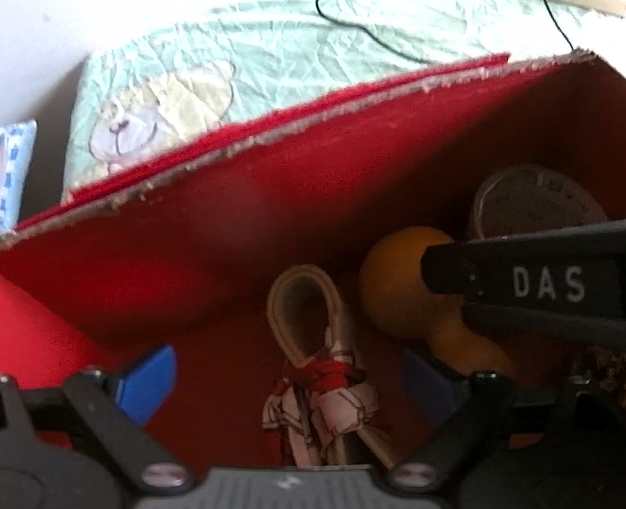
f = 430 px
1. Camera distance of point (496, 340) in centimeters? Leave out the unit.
20.6
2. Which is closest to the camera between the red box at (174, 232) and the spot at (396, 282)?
red box
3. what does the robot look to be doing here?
reaching into a container, maybe to pick something up
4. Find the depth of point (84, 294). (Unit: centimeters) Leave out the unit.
17.3
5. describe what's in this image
A black gripper with blue finger pads is over an open red box holding a looped tan strap with a bow, a rounded orange object and a few other items, with crinkled pale green fabric behind it.
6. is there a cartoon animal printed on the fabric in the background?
yes, a pale bear-like face
